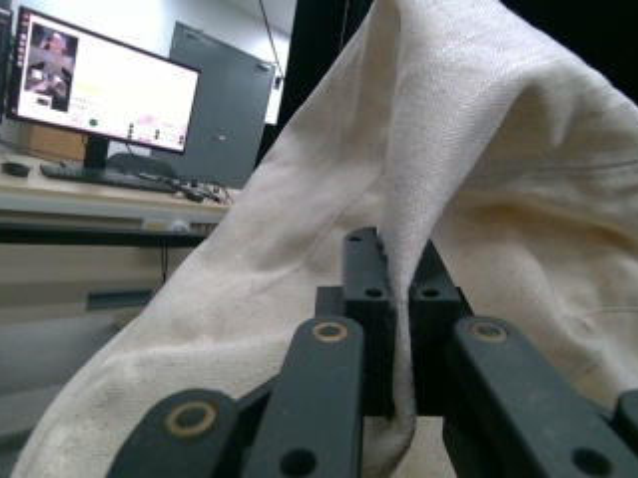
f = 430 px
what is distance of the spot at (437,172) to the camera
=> Approximately 9.4 cm
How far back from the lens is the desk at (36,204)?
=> Approximately 120.1 cm
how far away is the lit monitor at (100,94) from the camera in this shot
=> Approximately 162.1 cm
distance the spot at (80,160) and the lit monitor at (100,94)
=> Approximately 33.2 cm
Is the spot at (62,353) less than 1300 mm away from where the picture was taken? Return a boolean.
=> False
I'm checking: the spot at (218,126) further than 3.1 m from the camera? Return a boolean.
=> True
